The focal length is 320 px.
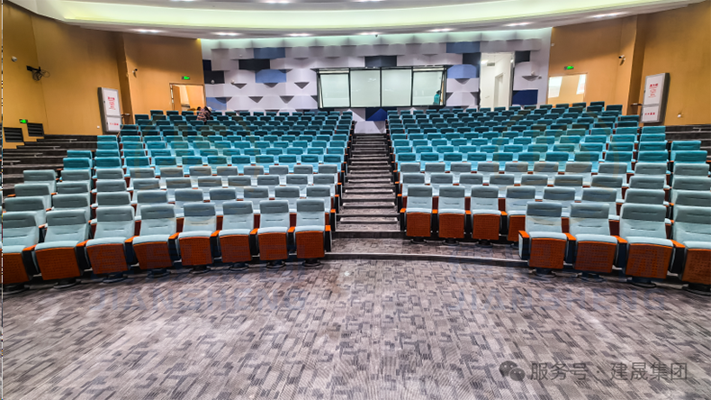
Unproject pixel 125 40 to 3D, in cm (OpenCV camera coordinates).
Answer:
(-574, -399, 809)

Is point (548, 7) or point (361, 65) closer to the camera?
point (548, 7)

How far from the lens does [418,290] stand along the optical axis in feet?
9.11

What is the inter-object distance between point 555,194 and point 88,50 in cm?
982

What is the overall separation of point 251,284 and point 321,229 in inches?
34.0

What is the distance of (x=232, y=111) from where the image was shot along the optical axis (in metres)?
9.09

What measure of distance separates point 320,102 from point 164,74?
168 inches

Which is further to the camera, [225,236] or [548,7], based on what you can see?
[548,7]

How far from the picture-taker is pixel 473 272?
3.14m

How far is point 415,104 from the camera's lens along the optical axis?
920 cm

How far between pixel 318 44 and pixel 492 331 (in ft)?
29.1

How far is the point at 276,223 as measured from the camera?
3590 millimetres

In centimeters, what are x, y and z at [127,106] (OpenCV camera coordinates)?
(-580, -237, 824)

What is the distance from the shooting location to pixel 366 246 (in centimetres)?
376

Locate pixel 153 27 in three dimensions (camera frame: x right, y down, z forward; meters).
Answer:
(-4.62, -3.94, 7.42)

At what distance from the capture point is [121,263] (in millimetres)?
3131

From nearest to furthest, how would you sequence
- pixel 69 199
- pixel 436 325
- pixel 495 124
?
pixel 436 325 < pixel 69 199 < pixel 495 124

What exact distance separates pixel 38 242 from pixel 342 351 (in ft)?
11.2

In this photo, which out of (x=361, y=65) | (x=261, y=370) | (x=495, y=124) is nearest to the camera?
(x=261, y=370)

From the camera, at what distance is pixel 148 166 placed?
5.16 meters

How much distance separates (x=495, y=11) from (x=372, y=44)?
315 centimetres

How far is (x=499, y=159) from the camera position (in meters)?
4.86

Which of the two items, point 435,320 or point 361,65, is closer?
point 435,320
